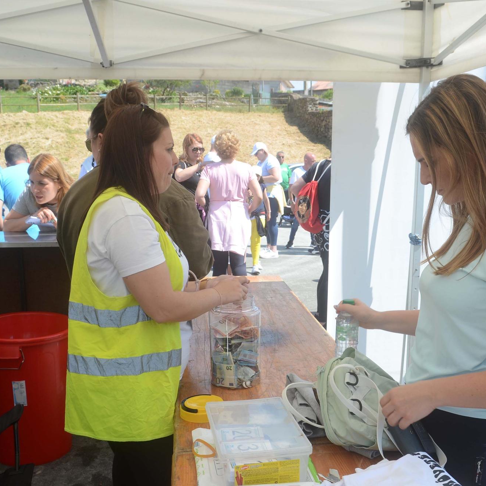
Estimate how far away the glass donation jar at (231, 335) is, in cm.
183.0
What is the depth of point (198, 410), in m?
1.616
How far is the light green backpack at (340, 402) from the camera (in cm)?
135.6
